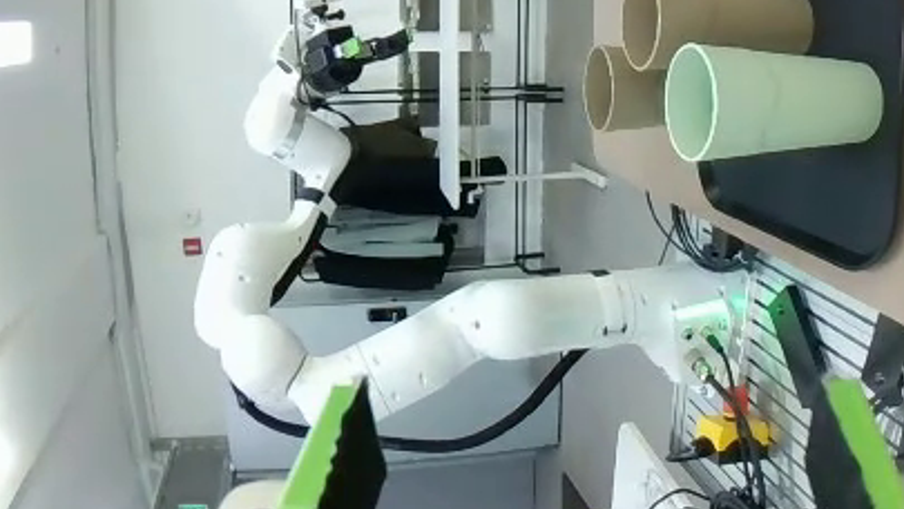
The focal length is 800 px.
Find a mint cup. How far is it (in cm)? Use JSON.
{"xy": [735, 103], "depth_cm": 54.9}
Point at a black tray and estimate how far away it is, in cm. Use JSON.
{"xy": [829, 202], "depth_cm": 67.5}
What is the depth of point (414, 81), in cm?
431.5
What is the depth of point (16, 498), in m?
2.515
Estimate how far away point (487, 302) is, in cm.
104.2
